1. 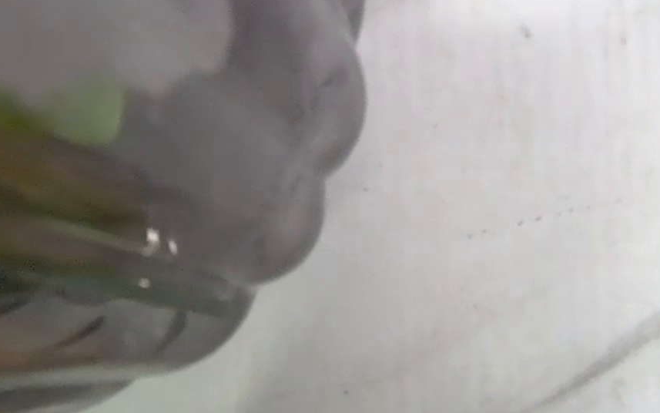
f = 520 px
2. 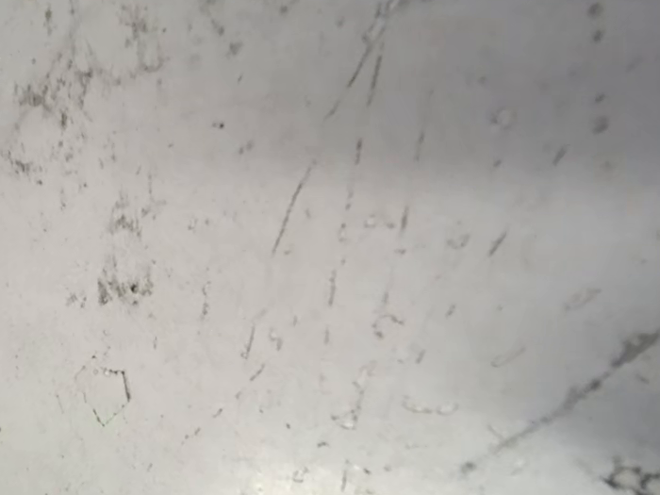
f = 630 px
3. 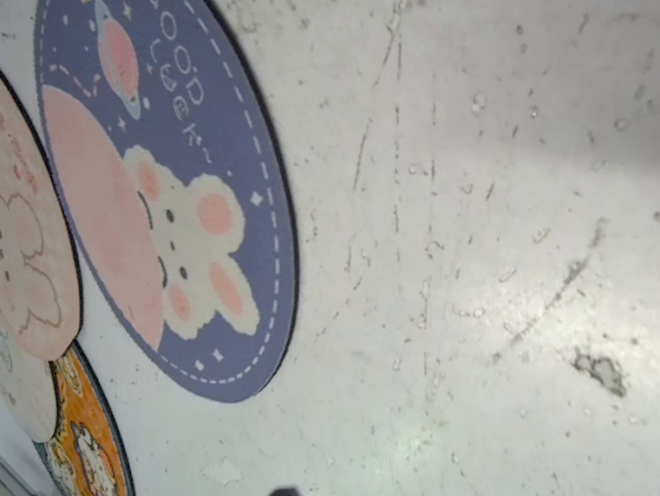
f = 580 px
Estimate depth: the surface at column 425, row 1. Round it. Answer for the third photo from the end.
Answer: 0.10 m.
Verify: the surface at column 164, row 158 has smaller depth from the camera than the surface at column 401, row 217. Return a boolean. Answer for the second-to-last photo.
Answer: False
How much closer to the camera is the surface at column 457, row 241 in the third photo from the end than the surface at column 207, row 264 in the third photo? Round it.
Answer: 0.15 m.
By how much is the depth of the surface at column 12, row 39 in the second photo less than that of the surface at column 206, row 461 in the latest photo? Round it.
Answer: 0.12 m.
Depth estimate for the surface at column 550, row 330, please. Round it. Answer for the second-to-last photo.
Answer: 0.14 m.
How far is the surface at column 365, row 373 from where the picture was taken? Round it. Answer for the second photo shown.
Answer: 0.15 m.
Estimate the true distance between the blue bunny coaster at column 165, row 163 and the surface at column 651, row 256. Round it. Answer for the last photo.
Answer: 0.19 m.
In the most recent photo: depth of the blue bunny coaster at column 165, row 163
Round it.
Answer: 0.25 m.
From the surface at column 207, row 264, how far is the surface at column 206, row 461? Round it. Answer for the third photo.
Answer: 0.11 m.
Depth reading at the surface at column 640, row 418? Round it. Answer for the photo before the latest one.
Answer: 0.13 m.
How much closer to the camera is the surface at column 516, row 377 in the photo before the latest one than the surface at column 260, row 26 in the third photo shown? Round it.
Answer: 0.04 m.
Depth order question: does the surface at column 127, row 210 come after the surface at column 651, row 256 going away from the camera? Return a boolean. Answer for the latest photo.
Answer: True
